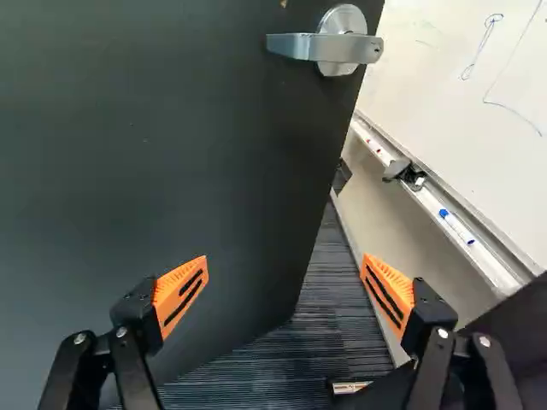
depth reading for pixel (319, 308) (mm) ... 1017
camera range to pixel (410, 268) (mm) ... 824
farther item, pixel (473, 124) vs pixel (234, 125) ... pixel (473, 124)
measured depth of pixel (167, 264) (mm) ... 384
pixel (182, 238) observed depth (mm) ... 366
